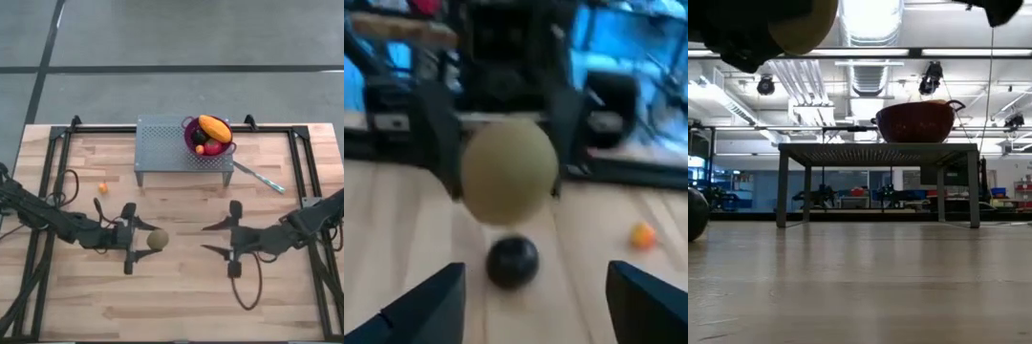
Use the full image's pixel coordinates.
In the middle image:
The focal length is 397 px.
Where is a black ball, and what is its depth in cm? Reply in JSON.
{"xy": [512, 262], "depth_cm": 40.8}
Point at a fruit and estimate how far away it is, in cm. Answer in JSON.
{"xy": [509, 170], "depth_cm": 18.8}
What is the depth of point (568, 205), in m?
0.588
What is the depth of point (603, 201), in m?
0.614
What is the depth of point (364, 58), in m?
0.517
